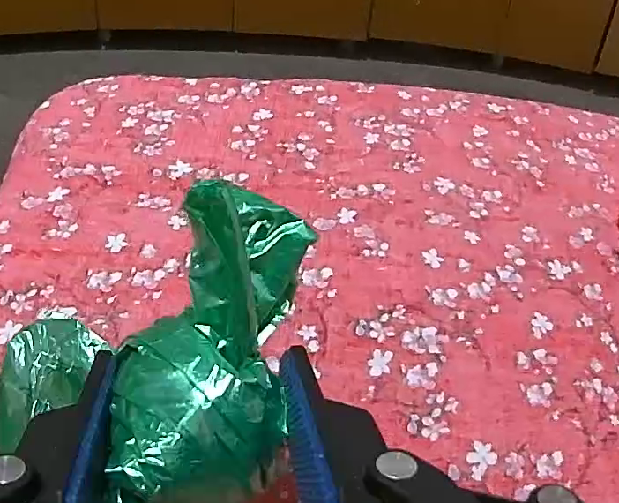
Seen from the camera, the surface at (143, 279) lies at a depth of 199 mm.
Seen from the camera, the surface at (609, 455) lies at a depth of 168 mm.
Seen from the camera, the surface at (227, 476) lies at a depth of 91 mm.
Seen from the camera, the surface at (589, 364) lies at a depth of 198 mm.
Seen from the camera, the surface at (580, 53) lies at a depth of 1513 mm.
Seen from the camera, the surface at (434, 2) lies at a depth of 1384 mm.
